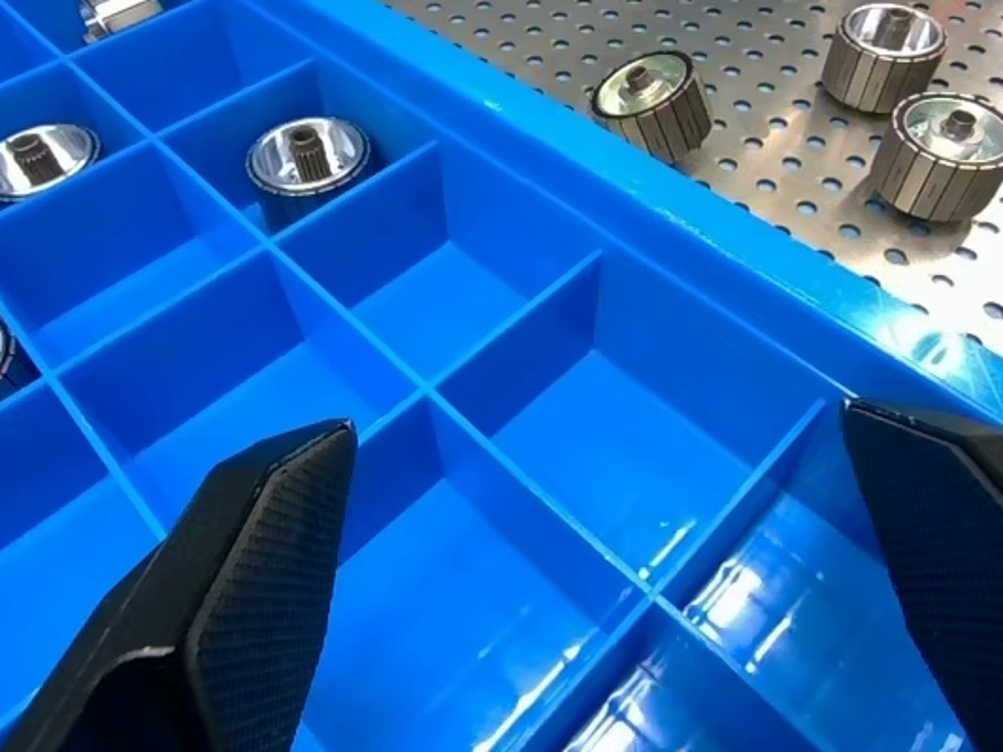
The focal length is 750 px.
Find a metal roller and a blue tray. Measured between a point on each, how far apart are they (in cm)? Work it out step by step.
Metal roller: at (888, 48), depth ≈ 29.9 cm
Blue tray: at (611, 572), depth ≈ 14.0 cm
Offset across the image ≈ 20.6 cm
Depth offset = 29.9 − 14.0 = 15.9 cm
Total distance = √(offset across the image² + depth offset²) = √(20.6² + 15.9²) = 26.0 cm
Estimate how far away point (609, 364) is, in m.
0.204
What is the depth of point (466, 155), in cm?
19.4
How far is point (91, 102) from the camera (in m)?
0.225
